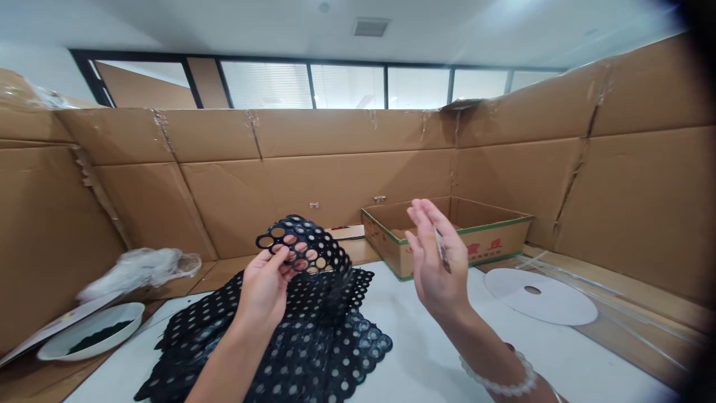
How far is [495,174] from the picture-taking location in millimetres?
572

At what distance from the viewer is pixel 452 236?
189mm

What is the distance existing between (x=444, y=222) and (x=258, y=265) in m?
0.243

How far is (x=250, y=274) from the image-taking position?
0.731 ft

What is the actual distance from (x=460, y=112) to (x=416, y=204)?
0.644 meters

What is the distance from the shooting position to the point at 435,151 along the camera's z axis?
0.677 metres

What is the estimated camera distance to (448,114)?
2.063 feet

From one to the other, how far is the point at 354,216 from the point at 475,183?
465 millimetres

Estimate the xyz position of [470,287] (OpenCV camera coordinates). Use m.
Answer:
(0.299, 0.292, 0.446)

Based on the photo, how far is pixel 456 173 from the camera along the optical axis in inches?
28.40

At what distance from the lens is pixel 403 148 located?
64.6cm

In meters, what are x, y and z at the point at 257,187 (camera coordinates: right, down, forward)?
(-0.298, -0.049, 0.576)

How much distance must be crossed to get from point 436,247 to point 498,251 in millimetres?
502

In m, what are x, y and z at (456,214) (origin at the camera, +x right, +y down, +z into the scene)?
(0.446, 0.090, 0.750)

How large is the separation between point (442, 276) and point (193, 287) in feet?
2.173

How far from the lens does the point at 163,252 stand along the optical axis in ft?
1.745

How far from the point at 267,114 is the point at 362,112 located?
28.7cm

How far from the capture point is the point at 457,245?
0.586 ft
